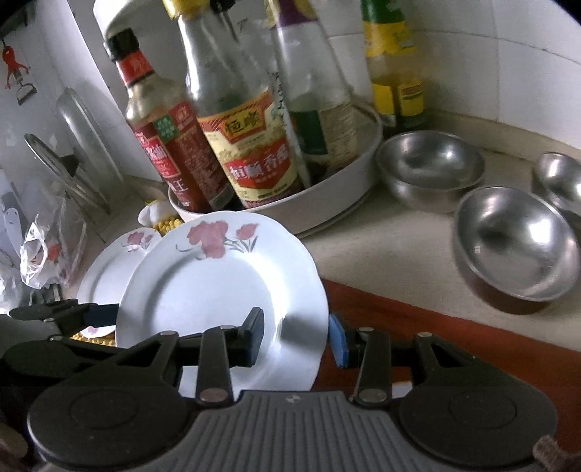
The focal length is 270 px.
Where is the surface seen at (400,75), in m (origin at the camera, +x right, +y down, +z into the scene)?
(0.123, -0.202, 0.249)

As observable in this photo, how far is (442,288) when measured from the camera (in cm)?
19.5

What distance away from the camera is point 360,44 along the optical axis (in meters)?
0.303

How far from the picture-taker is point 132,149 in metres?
0.375

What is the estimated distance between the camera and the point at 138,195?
1.525 feet

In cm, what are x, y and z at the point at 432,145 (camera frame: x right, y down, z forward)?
(15.1, -11.4, 25.2)

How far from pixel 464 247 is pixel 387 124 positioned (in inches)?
8.28

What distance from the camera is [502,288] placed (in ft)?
0.422

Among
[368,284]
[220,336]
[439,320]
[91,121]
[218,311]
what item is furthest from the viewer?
[91,121]

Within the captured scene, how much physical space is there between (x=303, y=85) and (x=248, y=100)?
0.177ft

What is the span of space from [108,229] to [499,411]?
57.3cm

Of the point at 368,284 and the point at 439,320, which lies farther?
the point at 368,284

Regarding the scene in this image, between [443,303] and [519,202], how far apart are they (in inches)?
4.33

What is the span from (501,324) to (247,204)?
0.243m

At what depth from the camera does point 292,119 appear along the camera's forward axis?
220mm

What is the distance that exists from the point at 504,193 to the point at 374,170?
137 millimetres

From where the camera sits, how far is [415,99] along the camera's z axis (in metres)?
0.271

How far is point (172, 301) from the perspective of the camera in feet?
0.551

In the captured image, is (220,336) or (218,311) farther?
(218,311)

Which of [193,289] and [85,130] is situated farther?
[85,130]

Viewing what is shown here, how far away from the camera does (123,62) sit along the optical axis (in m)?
0.160

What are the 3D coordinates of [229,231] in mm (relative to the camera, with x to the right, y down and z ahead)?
(-42, -12, 174)

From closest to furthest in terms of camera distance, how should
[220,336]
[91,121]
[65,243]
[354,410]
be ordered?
1. [354,410]
2. [220,336]
3. [91,121]
4. [65,243]
